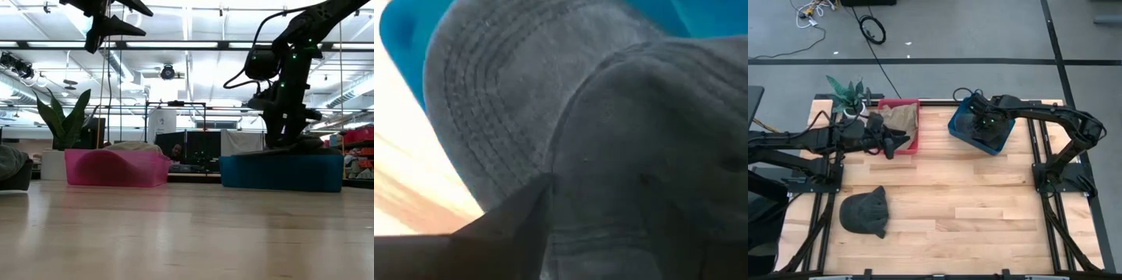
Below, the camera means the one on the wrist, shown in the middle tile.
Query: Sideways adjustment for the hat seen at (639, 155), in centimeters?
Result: 2.0 to the right
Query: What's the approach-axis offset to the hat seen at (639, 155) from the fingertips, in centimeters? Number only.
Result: 1.2
